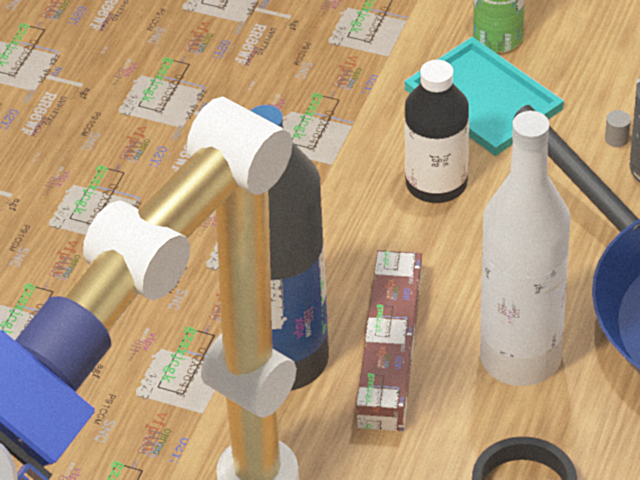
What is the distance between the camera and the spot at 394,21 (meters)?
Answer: Around 3.40 meters.
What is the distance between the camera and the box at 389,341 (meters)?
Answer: Around 2.14 meters.
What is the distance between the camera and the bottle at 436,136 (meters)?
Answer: Around 2.23 meters.
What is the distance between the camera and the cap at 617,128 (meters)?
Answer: Around 2.33 meters.
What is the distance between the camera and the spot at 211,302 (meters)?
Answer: Around 3.04 meters.
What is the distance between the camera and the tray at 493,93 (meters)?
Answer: Around 2.40 meters.
